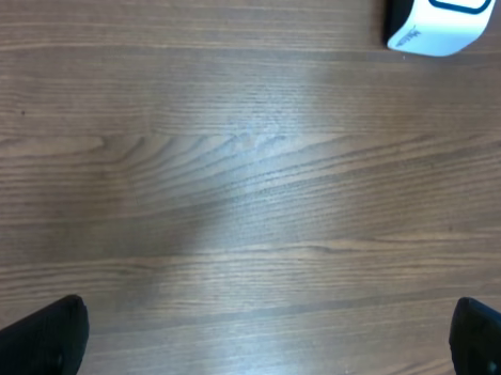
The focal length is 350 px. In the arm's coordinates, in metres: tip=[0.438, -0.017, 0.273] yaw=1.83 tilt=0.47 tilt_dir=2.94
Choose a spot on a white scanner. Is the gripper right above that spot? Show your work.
White scanner: at (436, 27)
Spot straight below the gripper: (207, 214)
Offset right in the picture ≈ 0.224 m
Offset up in the picture ≈ 0.192 m
Picture right, in the arm's axes = (cos(yaw), sin(yaw)) = (cos(1.83), sin(1.83)) = (-0.256, 0.967)
Picture up, in the arm's axes = (-sin(yaw), cos(yaw)) = (-0.967, -0.256)
Move = offset right * picture right + offset up * picture up = 0.224 * (-0.256, 0.967) + 0.192 * (-0.967, -0.256) = (-0.243, 0.167) m
Goal = tip + move = (0.438, -0.017) + (-0.243, 0.167) = (0.195, 0.150) m
Length of the move = sqrt((-0.243)^2 + 0.167^2) = 0.295 m
Lined up (within 0.02 m)? 0.295 >= 0.02, so no
